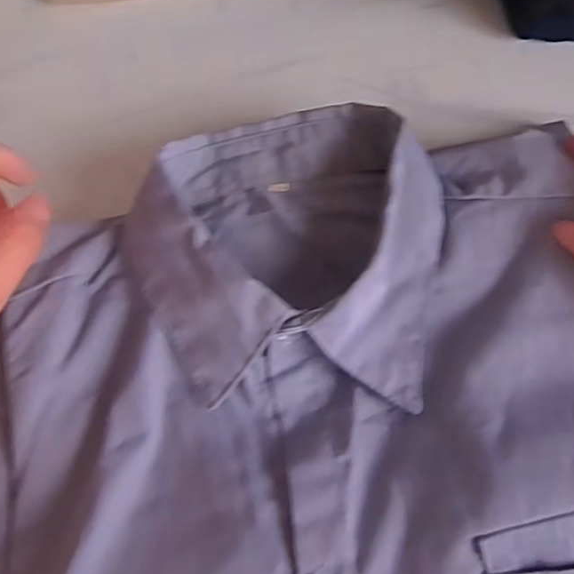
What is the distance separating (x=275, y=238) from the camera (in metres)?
0.30

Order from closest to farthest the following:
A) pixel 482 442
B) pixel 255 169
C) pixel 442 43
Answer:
pixel 482 442, pixel 255 169, pixel 442 43

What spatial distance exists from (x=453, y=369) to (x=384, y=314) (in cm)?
4.1

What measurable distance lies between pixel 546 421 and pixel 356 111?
0.18 m

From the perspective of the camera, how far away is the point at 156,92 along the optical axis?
0.38 metres

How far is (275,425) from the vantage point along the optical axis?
0.28 meters

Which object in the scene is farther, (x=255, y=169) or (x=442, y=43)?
(x=442, y=43)

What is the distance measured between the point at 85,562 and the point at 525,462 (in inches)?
7.37

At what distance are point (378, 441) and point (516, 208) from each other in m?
0.13

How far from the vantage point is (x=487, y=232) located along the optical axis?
287mm

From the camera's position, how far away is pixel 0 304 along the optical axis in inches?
9.05

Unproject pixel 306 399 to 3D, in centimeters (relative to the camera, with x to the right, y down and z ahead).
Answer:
(1.0, 5.2, 28.2)

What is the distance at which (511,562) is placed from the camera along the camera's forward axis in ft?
0.79

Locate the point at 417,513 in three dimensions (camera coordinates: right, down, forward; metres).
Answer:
(0.055, 0.092, 0.249)

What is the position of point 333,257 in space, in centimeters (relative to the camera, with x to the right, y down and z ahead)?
(2.5, -1.7, 29.6)

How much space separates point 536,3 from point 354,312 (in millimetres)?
226

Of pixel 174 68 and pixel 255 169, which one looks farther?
pixel 174 68

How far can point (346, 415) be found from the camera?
273 millimetres

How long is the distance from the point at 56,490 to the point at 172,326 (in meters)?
0.09

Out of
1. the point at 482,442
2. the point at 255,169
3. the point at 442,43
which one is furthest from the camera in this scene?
the point at 442,43

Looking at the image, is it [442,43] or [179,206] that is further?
[442,43]

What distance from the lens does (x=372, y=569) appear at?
24.3 centimetres

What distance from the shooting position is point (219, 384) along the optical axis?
0.27 meters
